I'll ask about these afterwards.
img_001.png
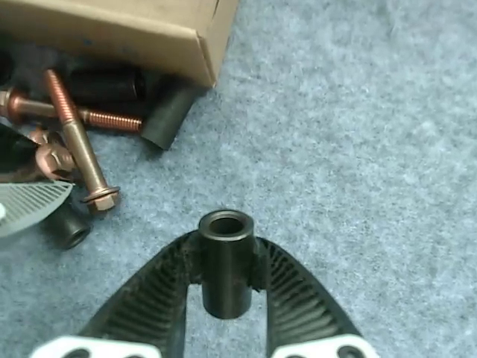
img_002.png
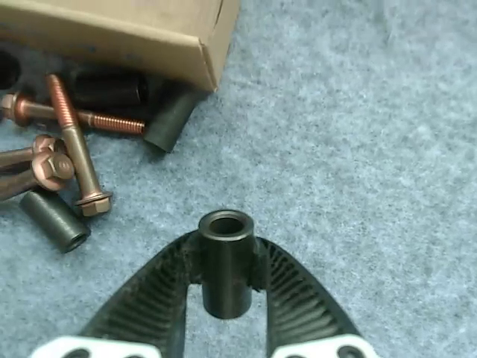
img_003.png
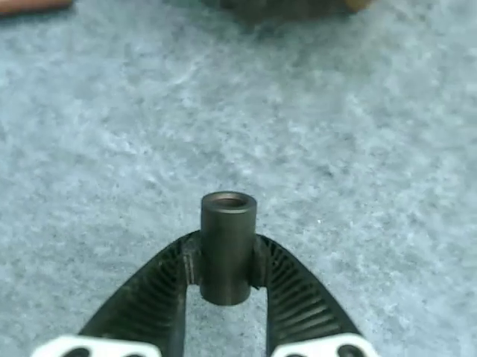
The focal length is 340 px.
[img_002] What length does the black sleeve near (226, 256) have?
Around 1.6 in long.
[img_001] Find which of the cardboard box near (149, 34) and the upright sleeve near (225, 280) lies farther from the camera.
The cardboard box is farther.
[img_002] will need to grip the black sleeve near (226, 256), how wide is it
It measures about 0.8 in.
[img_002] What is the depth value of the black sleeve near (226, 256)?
Looks like 4.4 in.
